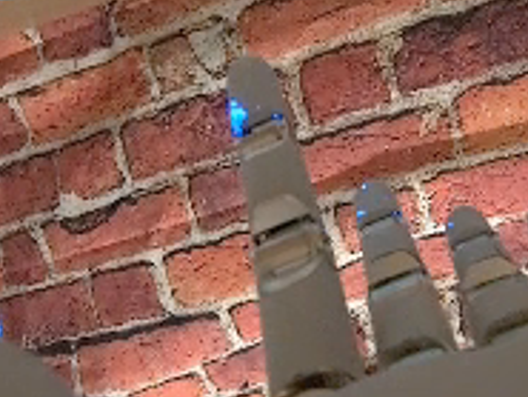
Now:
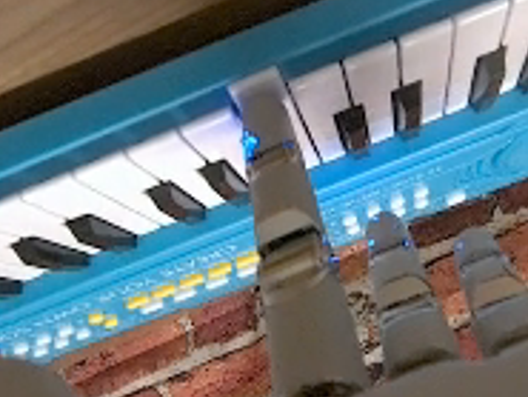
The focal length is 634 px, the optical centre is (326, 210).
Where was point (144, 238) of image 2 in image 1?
out of view
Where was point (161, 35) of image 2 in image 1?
out of view
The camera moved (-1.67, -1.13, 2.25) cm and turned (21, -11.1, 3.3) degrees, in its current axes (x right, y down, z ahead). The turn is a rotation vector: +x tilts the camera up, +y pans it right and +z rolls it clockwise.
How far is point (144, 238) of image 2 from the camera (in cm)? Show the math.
Match in image 1: out of view, so can't triangulate
Depth ~ 24.3 cm
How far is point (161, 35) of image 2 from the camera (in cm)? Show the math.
Match in image 1: out of view, so can't triangulate
Depth ~ 18.8 cm
